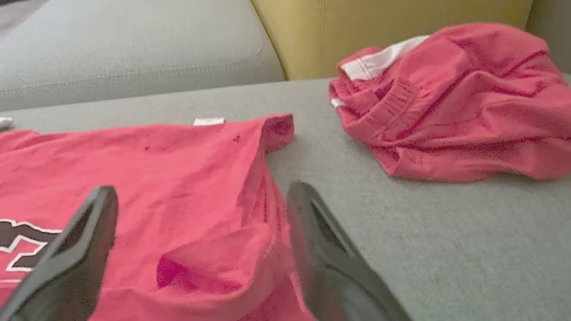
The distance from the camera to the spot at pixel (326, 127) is thirty-six centimetres.
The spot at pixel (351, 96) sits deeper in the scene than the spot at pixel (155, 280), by thirteen centimetres.
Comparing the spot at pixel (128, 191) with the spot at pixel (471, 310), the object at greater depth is the spot at pixel (128, 191).
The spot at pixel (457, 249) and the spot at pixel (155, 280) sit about seventeen centimetres from each other.
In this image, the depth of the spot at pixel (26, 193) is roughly twenty-seven centimetres.
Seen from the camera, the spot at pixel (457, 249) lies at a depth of twenty-five centimetres.
